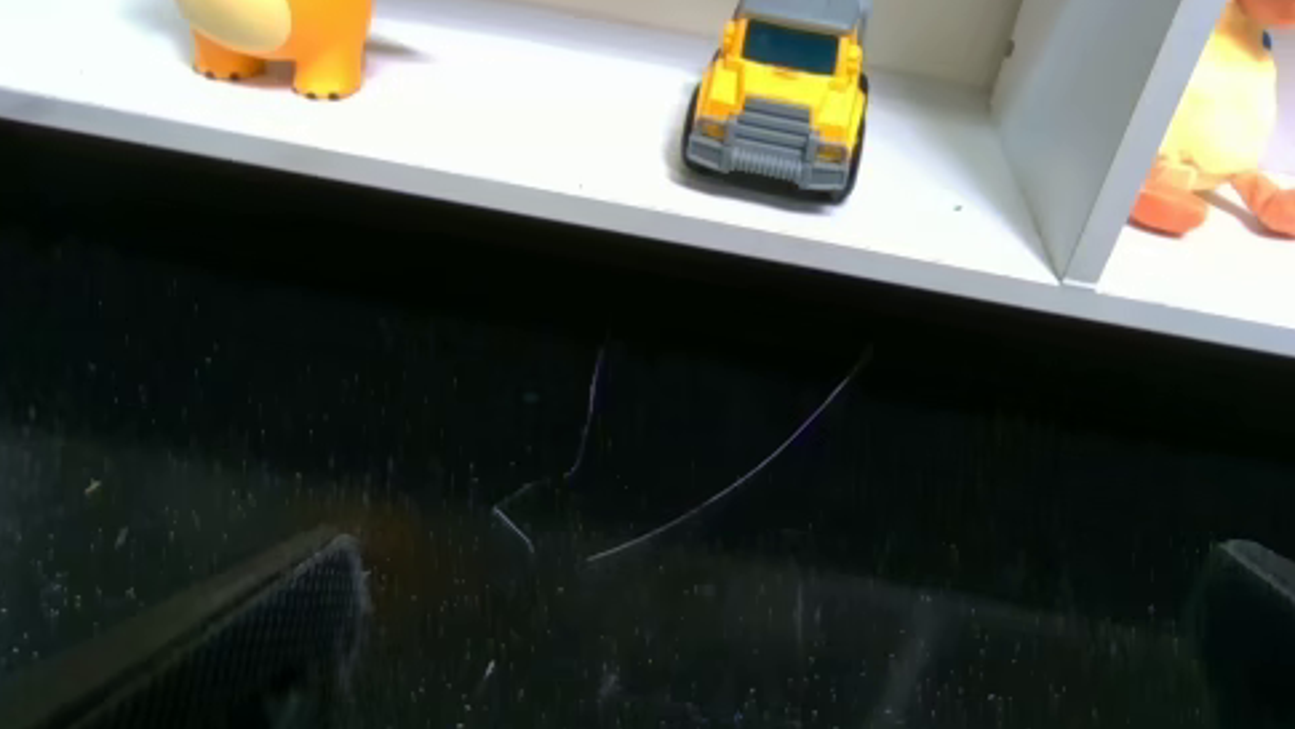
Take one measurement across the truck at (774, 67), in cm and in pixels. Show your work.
Real size ≈ 5.1 cm
Opposite edges: (717, 53), (865, 90)
Size in the image = sqrt((865 - 717)^2 + (90 - 53)^2) = 153 px
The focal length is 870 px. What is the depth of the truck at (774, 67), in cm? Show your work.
Distance from the camera = focal length * real size / size in the image = 870 * 5.1 / 153 = 29.0 cm
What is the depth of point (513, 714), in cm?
24.1
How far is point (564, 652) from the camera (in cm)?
26.0
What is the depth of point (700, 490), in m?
0.326
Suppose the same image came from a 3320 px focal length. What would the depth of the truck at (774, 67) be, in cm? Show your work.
Distance from the camera = focal length * real size / size in the image = 3320 * 5.1 / 153 = 110.7 cm
